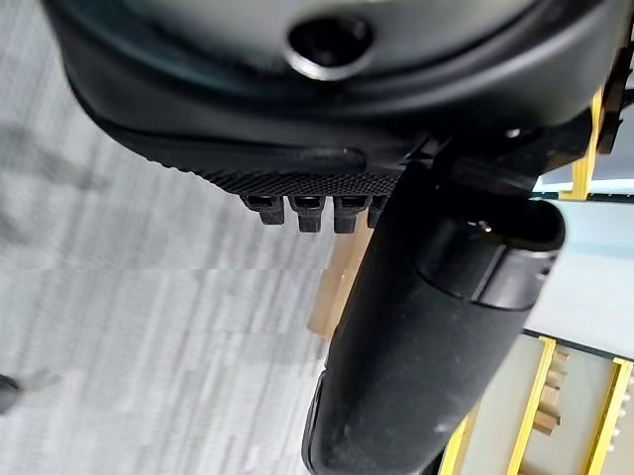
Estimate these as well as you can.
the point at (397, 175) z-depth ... 8.2 centimeters
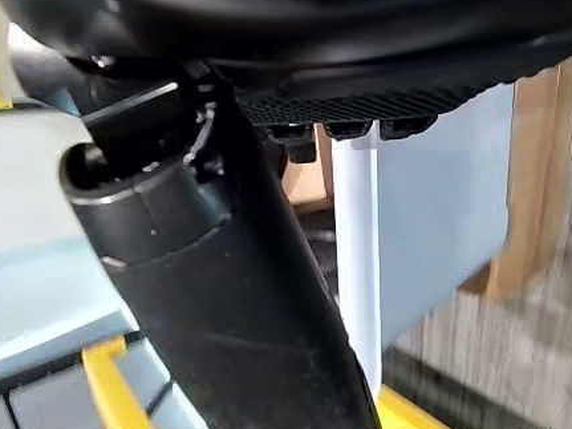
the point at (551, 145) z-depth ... 50.6 centimeters
